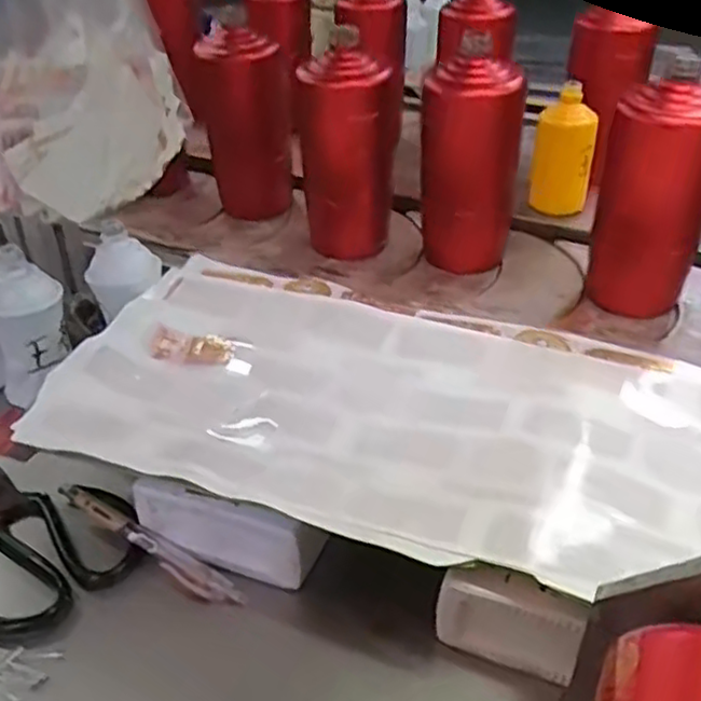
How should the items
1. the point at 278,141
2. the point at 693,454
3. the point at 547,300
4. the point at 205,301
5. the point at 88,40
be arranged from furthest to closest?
the point at 278,141 → the point at 547,300 → the point at 205,301 → the point at 88,40 → the point at 693,454

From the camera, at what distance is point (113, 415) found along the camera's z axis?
0.460 meters

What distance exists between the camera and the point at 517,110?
602mm

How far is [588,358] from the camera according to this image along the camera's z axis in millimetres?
501

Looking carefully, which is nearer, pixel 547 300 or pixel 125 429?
pixel 125 429

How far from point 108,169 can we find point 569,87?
41.8cm

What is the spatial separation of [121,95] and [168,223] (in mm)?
267

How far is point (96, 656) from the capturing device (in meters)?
0.396

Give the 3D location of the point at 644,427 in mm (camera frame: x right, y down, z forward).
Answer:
(173, 45, 439)

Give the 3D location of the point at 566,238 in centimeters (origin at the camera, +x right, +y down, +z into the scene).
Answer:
(20.6, -10.6, 71.3)

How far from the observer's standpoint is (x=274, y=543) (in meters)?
0.405

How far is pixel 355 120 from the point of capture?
62.7 centimetres

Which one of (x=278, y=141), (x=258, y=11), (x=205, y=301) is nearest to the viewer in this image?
(x=205, y=301)

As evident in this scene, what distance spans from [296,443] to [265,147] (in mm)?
382

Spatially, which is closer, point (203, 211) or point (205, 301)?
point (205, 301)

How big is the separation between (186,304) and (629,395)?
1.052 feet

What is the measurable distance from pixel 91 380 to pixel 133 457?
0.086 metres

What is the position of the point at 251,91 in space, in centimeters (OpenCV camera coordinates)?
(-9.0, -23.8, 68.5)

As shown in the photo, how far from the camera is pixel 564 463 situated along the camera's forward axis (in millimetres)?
413

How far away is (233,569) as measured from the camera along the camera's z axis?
1.382 ft

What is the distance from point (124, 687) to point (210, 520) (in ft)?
0.305

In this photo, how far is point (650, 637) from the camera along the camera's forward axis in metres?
0.252

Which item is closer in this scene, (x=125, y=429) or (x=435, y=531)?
(x=435, y=531)
